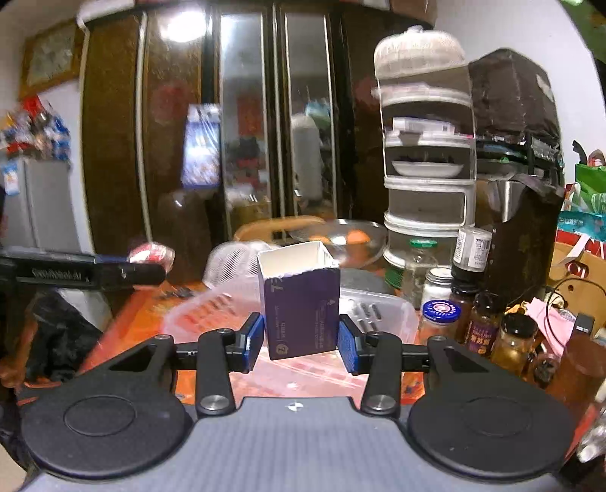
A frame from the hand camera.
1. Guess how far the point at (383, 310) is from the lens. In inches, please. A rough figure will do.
About 14 inches
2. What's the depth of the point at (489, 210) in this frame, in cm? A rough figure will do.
About 41 centimeters
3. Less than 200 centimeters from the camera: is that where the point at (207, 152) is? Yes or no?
Yes
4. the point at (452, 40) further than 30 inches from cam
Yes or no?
No
